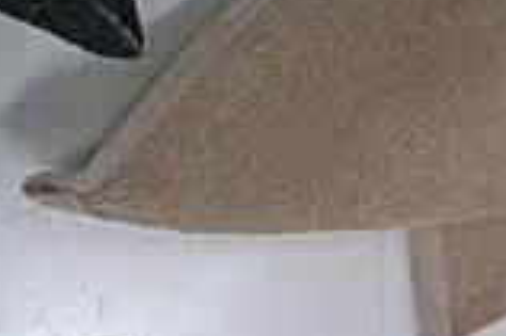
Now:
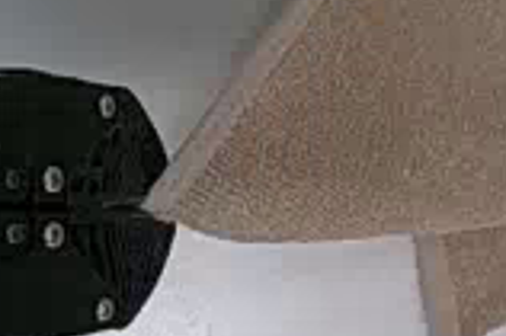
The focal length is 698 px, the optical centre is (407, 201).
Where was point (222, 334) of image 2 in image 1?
[115, 306]
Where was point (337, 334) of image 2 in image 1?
[248, 324]
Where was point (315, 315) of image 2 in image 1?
[225, 300]
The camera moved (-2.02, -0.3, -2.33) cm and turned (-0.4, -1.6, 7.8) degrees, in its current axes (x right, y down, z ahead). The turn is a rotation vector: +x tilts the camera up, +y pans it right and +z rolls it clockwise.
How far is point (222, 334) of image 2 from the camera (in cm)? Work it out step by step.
Same point in image 1: (115, 306)
Lens distortion: small
Corrected for the turn = (115, 306) rotated by (0.4, 1.6, -7.8) degrees = (154, 337)
Shift in x = 154 - 222 = -68 px
Pixels from centre = 154 - 407 = -253 px
Depth = (focal length · move right - pixels from centre · move ahead) / shift = (698 · (-2.02) - (-253) · (-2.33)) / (-68) = (-1409.96 - 589.49) / (-68) = -1999.45 / (-68) = 29.4 cm
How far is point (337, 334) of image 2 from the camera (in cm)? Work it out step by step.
Same point in image 1: (248, 324)
Lens distortion: small
Corrected for the turn = (248, 324) rotated by (0.4, 1.6, -7.8) degrees = (286, 337)
Shift in x = 286 - 337 = -51 px
Pixels from centre = 286 - 407 = -121 px
Depth = (focal length · move right - pixels from centre · move ahead) / shift = (698 · (-2.02) - (-121) · (-2.33)) / (-51) = (-1409.96 - 281.93) / (-51) = -1691.89 / (-51) = 33.2 cm
